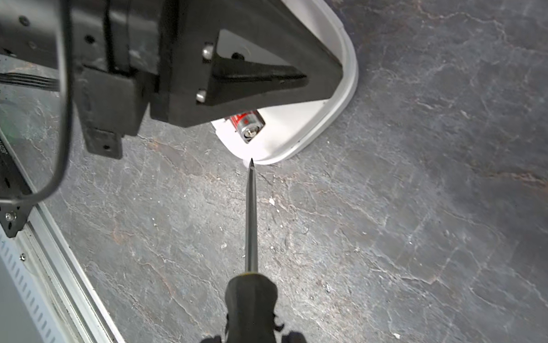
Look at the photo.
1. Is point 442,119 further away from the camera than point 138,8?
yes
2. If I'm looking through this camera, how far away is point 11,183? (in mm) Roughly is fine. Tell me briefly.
Estimated at 353 mm.
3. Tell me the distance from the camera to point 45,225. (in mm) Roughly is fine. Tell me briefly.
Around 340 mm.
